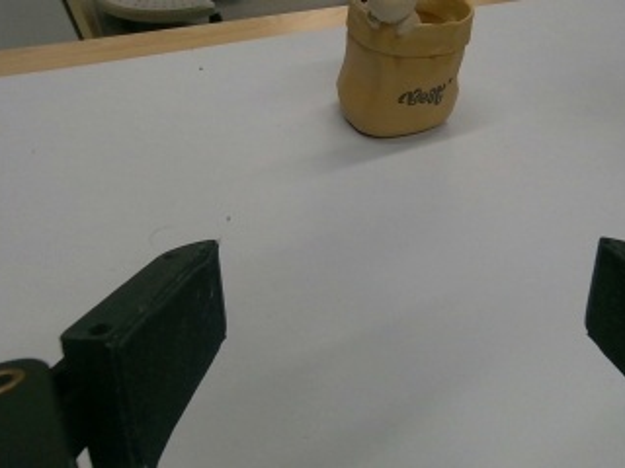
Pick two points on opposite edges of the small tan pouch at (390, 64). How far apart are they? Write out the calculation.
Real span: about 7.5 cm
Edges: (344, 58), (458, 74)
Span in pixels = sqrt((458 - 344)^2 + (74 - 58)^2) = 115 px
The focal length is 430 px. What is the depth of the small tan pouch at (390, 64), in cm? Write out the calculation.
Depth = focal length * real span / span in pixels = 430 * 7.5 / 115 = 28.0 cm
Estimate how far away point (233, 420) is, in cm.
16.7
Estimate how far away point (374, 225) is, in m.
0.242
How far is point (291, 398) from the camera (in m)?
0.174
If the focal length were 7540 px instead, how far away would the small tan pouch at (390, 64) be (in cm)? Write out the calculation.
Depth = focal length * real span / span in pixels = 7540 * 7.5 / 115 = 491.7 cm
